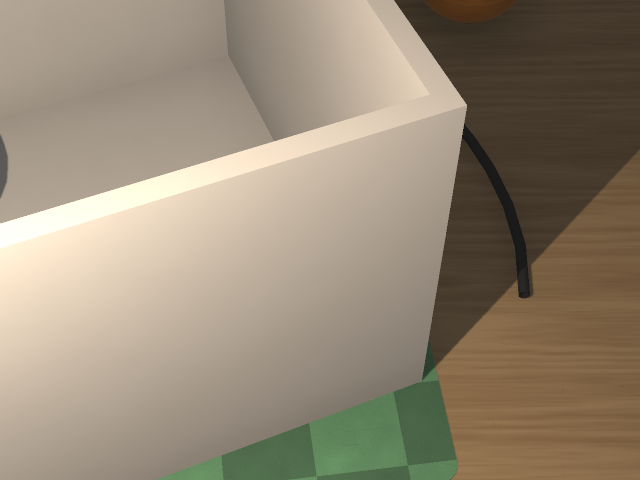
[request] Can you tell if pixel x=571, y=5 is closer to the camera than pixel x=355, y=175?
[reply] nope
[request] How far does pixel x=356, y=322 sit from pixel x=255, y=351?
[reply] 53 mm
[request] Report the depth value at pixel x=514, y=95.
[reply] 754 mm
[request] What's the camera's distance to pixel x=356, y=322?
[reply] 536 mm
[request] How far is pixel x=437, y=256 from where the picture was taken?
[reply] 520 mm
